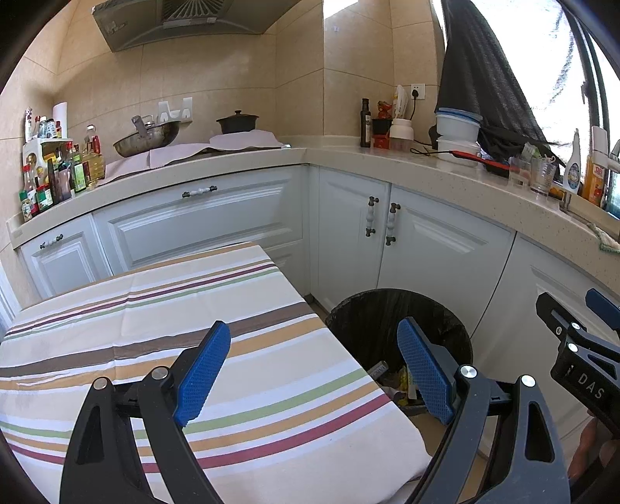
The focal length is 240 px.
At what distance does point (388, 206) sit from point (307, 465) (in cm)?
59.9

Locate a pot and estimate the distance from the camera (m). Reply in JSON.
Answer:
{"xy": [237, 122], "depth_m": 0.874}

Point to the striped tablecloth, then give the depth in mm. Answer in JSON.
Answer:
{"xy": [155, 310], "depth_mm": 320}

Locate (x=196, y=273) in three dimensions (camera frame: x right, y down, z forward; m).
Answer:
(-0.224, 0.025, 0.417)

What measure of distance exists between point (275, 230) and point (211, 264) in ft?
1.636

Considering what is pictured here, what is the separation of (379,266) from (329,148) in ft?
1.497

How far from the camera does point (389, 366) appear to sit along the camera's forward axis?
1.663 ft

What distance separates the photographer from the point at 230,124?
871 millimetres

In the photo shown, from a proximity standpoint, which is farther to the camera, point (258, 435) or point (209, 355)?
point (258, 435)

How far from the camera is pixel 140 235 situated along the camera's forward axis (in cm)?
63.8

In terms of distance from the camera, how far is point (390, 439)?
16.9 centimetres

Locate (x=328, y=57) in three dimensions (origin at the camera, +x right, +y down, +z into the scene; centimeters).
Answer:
(6.6, -86.5, 73.8)

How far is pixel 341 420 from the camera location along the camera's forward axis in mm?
192

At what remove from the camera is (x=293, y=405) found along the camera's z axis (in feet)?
0.678

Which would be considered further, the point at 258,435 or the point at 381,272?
the point at 381,272

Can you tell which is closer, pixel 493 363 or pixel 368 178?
pixel 493 363

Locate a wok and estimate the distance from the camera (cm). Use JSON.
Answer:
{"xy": [147, 138], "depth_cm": 64.0}

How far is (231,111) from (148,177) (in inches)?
29.89

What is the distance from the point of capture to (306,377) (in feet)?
0.781

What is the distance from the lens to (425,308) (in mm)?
458
